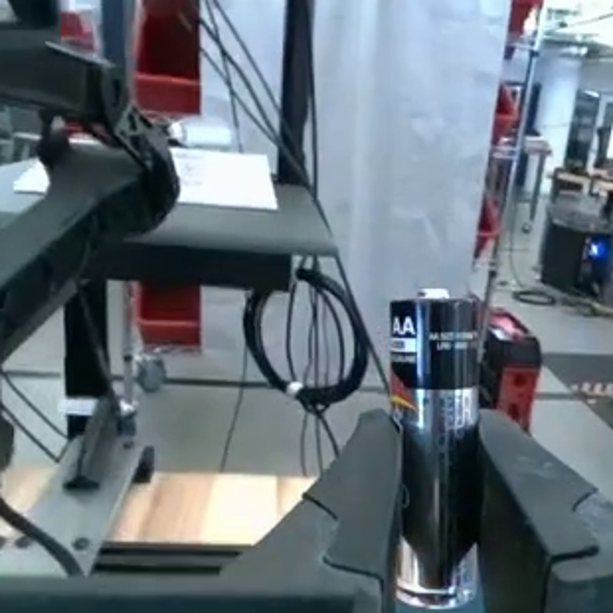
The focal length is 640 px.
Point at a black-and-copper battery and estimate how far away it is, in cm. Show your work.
Pixel: (436, 321)
Edges: (434, 291), (438, 607)
Size in pixels = √((438 - 434)² + (607 - 291)²) = 316 px
Actual size ≈ 4.9 cm
Depth = focal length × actual size / size in pixels = 640 × 4.9 / 316 = 9.9 cm
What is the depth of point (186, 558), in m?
0.356
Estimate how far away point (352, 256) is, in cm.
192.0
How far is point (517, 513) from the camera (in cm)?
7.3
